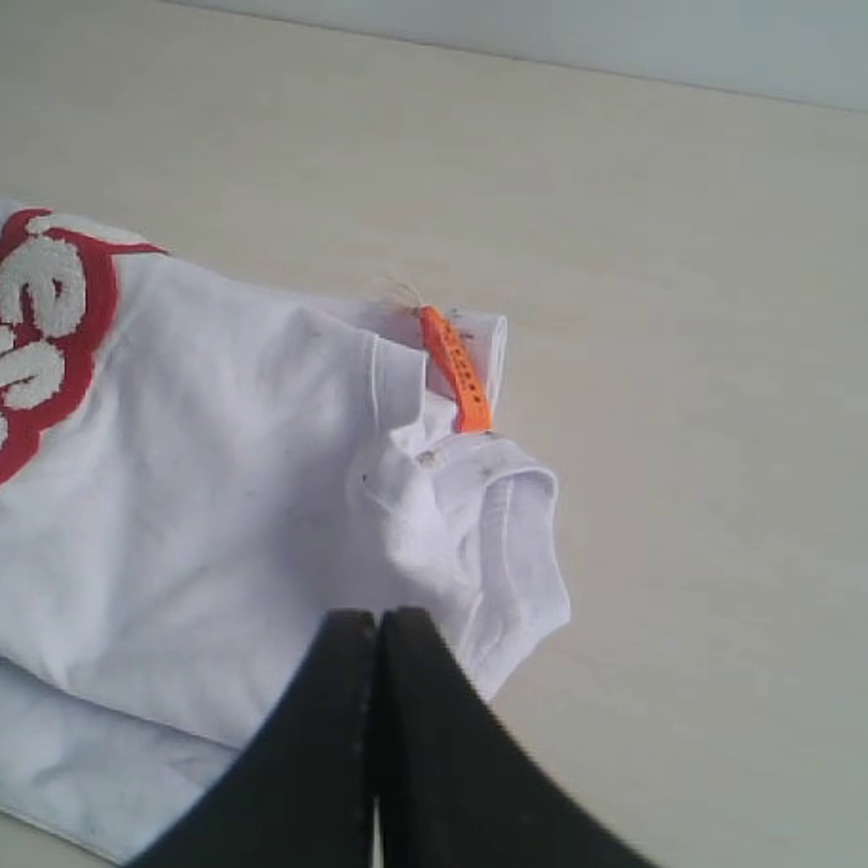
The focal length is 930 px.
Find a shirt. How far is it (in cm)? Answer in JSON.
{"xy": [221, 513], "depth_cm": 32.3}
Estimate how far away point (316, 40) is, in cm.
57.2
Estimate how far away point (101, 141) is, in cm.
51.3
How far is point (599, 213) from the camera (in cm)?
45.7
